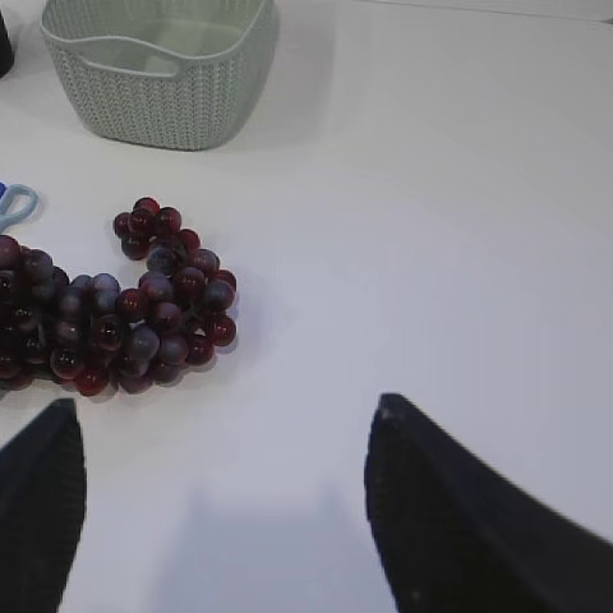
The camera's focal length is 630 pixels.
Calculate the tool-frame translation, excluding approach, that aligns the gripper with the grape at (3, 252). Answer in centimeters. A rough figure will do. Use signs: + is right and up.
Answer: -11, -5
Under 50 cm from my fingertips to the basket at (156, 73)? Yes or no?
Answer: yes
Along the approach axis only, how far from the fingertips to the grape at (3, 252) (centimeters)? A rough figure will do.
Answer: 21
